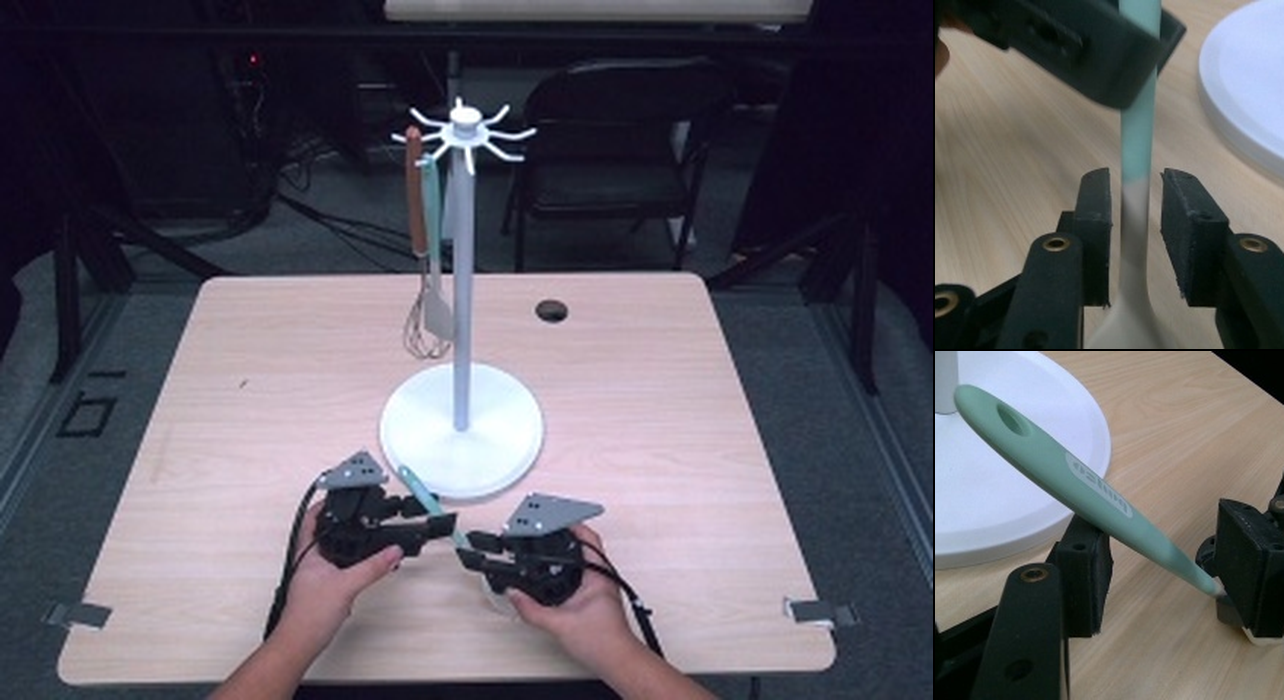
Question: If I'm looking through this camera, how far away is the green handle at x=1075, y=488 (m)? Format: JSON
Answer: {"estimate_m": 0.082}

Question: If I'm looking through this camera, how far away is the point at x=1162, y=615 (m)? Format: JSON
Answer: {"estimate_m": 0.168}

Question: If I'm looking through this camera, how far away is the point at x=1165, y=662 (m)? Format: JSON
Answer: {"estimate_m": 0.153}

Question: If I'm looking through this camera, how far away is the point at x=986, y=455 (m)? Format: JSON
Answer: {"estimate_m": 0.186}

